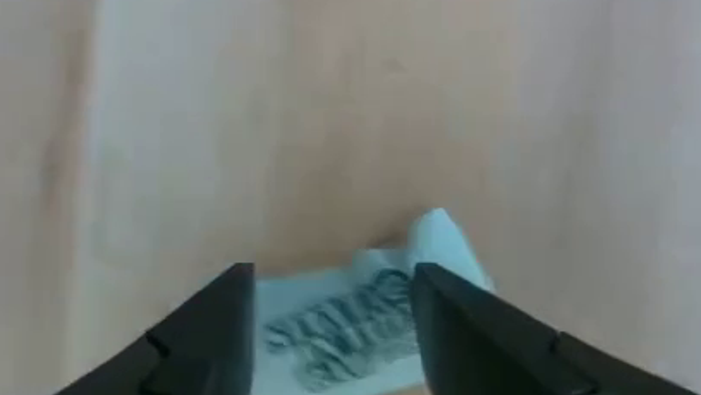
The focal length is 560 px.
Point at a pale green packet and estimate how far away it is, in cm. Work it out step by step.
Pixel: (337, 349)
Edge pixels: (338, 269), (389, 393)
Apparent size = sqrt((389 - 338)^2 + (393 - 269)^2) = 134 px
Physical size: about 2.8 cm
Distance = focal length * physical size / apparent size = 560 * 2.8 / 134 = 11.7 cm
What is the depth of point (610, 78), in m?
0.114
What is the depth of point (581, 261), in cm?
11.5
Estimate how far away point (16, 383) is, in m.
0.128
